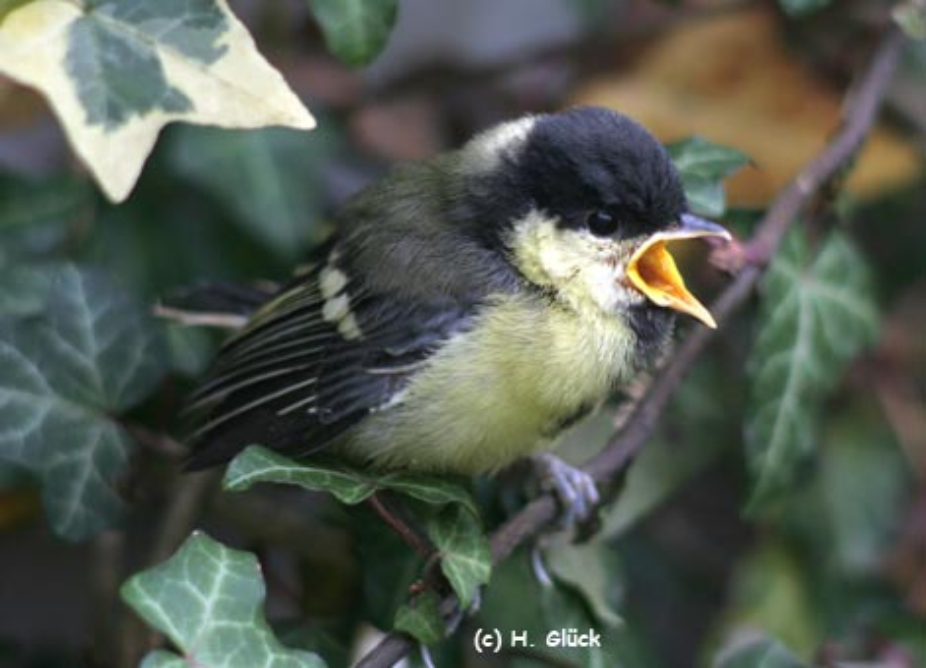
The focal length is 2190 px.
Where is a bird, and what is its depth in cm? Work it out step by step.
Location: (466, 307)
Edges: (187, 464), (683, 197)
Size in pixels = √((683 - 187)² + (464 - 197)²) = 563 px
True size ≈ 7.8 cm
Depth = focal length × true size / size in pixels = 2190 × 7.8 / 563 = 30.3 cm
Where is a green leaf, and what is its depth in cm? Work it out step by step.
Location: (803, 352)
Edges: (755, 507), (836, 234)
Size in pixels = √((836 - 755)² + (507 - 234)²) = 285 px
True size ≈ 4.4 cm
Depth = focal length × true size / size in pixels = 2190 × 4.4 / 285 = 33.8 cm
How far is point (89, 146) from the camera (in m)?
0.268
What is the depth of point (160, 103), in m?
0.274
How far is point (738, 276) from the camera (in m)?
0.314
